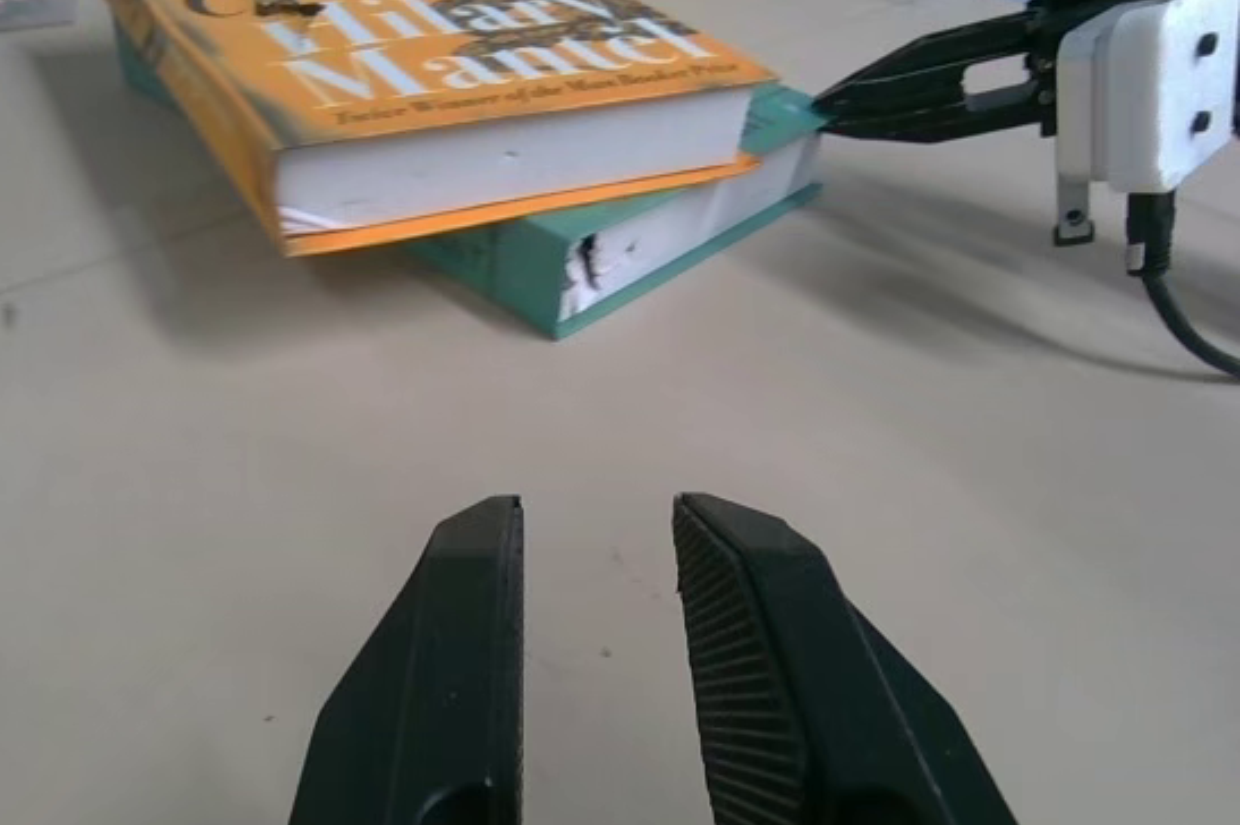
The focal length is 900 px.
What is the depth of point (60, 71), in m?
0.359
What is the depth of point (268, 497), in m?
0.195
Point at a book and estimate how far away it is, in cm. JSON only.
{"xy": [402, 75], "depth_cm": 22.8}
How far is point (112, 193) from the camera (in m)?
0.286
